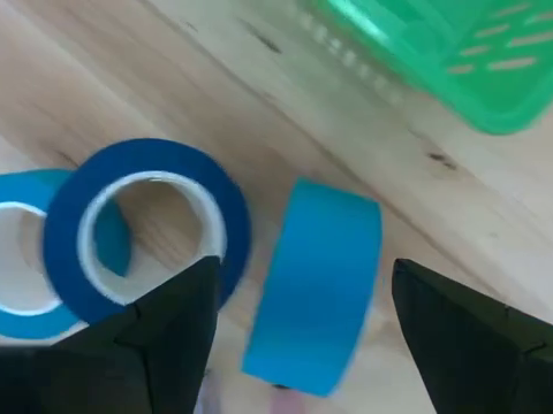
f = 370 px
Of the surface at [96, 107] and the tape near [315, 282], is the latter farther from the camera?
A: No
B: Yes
A: No
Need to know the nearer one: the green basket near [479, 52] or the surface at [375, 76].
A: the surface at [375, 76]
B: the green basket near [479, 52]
B: the green basket near [479, 52]
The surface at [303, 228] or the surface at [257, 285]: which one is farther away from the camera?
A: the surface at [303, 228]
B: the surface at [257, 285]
B: the surface at [257, 285]
